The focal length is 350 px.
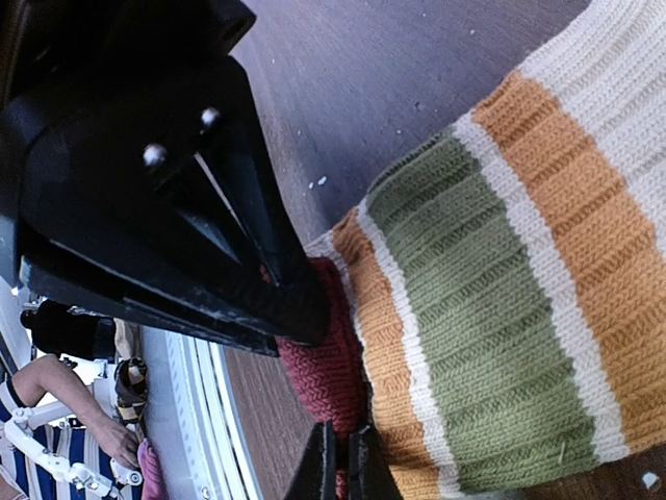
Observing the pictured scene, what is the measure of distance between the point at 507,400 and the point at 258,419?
0.128 meters

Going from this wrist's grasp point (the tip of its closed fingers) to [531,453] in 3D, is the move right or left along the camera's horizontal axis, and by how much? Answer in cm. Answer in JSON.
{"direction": "right", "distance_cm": 3.6}

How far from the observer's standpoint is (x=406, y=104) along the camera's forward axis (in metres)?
0.097

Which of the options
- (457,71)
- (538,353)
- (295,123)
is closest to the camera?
(538,353)

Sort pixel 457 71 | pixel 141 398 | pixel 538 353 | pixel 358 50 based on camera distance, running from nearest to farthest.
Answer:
pixel 538 353, pixel 457 71, pixel 358 50, pixel 141 398

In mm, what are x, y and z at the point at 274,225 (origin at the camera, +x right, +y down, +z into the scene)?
(-17, -6, 91)

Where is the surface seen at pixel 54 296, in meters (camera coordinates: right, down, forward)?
(-0.071, 0.012, 0.068)

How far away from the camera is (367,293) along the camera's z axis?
9.4cm

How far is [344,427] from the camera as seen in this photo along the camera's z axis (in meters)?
0.085

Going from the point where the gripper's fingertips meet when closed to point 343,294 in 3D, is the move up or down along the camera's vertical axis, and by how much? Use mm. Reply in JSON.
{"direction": "up", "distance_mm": 41}

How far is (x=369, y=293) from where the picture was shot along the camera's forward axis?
0.304 ft

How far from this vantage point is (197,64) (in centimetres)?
7.1

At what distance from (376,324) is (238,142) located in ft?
0.194

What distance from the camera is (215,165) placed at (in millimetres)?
92

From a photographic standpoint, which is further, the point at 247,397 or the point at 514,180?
the point at 247,397

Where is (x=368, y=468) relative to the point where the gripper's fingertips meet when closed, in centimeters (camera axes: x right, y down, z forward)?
(0.5, -0.7, -2.6)

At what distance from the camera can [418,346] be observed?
0.077 m

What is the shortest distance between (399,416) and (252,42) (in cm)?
24.8

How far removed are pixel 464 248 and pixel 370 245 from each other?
2.9cm

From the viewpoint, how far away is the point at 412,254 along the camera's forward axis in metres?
0.082

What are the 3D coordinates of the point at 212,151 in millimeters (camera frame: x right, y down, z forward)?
(-35, -27, 91)

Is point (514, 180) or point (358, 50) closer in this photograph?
point (514, 180)

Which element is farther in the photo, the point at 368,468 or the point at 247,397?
the point at 247,397

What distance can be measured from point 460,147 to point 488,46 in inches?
1.23

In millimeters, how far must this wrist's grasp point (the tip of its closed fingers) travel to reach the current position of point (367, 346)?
29

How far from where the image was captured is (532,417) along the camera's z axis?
55mm

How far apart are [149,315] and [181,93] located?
0.052 m
